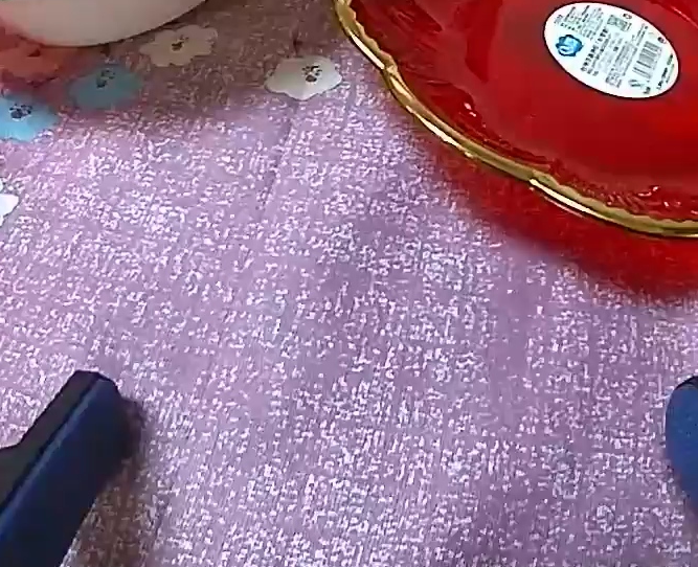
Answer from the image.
| extra depth of the spot at pixel (540, 209) over the spot at pixel (672, 514) (cm) | 3.6 |
| the spot at pixel (163, 498) distance from lens (cm) | 11.0 |
| front-most of the spot at pixel (463, 59), the spot at pixel (244, 525) | spot at pixel (244, 525) |
| the spot at pixel (317, 415) z distance from camera (cm) | 12.0 |
| camera range to the spot at pixel (64, 154) (cm) | 14.9 |
